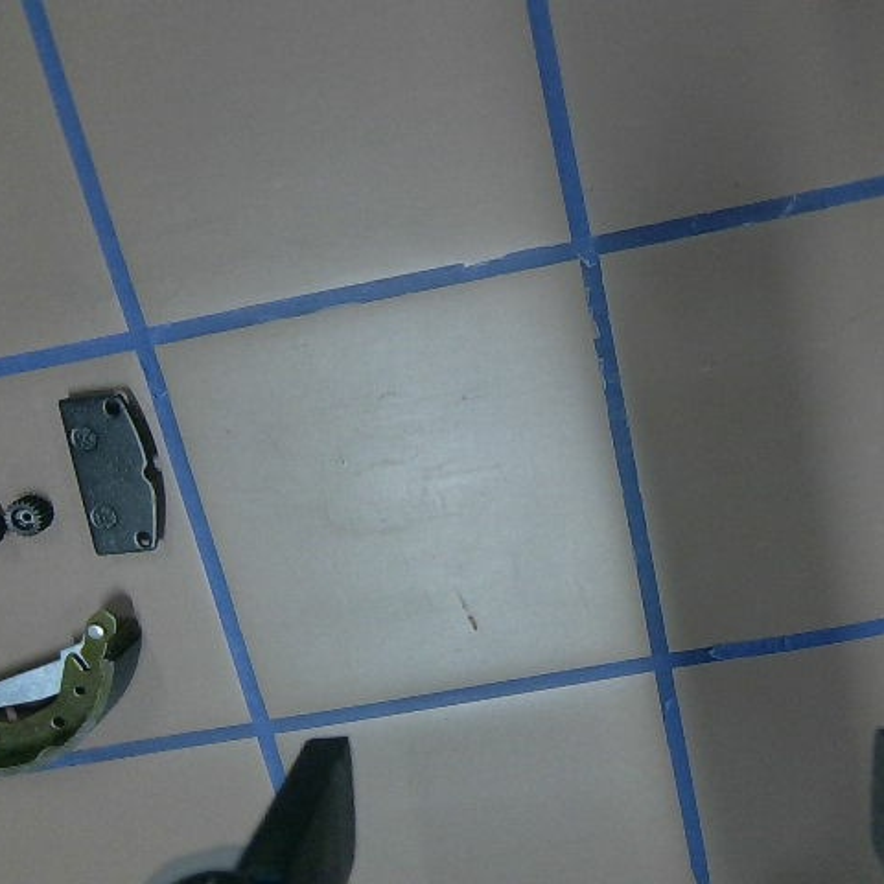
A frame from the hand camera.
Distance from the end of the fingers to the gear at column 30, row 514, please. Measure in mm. The gap is 433mm.
